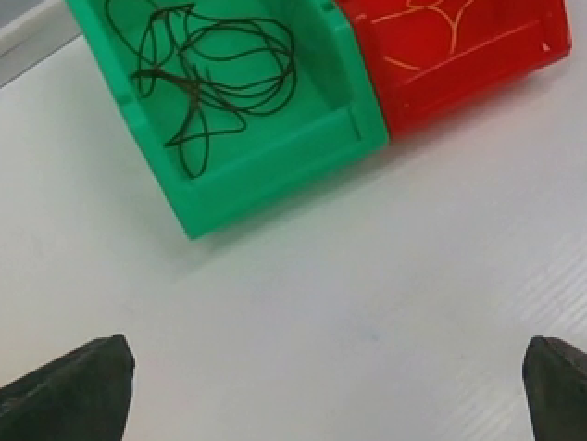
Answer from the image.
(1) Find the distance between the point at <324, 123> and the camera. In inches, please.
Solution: Around 15.1 inches
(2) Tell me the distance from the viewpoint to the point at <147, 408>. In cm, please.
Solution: Around 37.0 centimeters
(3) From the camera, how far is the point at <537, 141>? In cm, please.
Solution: Around 41.4 centimeters
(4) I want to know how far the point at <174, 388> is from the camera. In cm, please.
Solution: Around 37.3 centimeters
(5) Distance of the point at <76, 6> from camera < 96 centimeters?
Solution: Yes
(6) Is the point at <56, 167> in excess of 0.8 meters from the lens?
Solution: No
